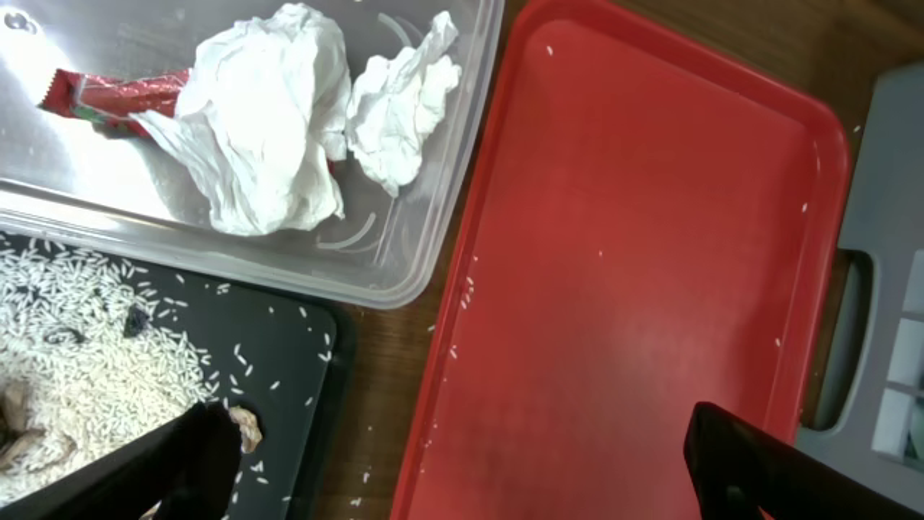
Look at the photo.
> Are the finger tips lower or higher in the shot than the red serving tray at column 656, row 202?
lower
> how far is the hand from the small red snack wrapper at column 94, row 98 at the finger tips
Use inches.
9.8 inches
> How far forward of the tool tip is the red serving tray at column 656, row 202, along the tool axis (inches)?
9.9 inches
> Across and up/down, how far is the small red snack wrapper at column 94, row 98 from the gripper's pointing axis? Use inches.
left 7.0 inches and up 1.7 inches
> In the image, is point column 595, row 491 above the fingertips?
no
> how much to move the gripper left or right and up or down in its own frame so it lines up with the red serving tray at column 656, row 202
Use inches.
right 5.5 inches and down 1.5 inches
